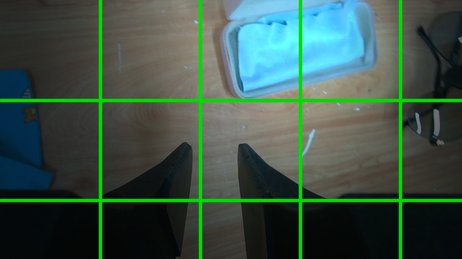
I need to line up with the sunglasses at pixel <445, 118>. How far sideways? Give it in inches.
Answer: Right by 11.2 inches
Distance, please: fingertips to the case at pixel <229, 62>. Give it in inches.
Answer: 4.0 inches
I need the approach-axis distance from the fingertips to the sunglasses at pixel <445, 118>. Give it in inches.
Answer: 5.1 inches
